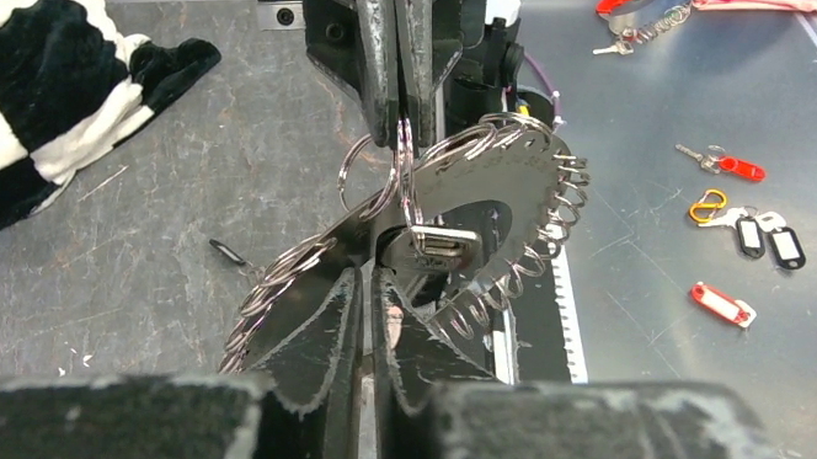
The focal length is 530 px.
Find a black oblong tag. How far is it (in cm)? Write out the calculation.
Location: (749, 234)
Opposite edges: (746, 217), (753, 257)
Apparent size = sqrt((753 - 746)^2 + (257 - 217)^2) = 41 px
Real size: about 4.3 cm
Distance from the camera = focal length * real size / apparent size = 530 * 4.3 / 41 = 55.6 cm
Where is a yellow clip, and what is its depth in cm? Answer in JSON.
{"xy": [703, 204], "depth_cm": 55.7}
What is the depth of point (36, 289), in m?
0.55
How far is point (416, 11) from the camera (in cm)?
11.9
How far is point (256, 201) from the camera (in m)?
0.60
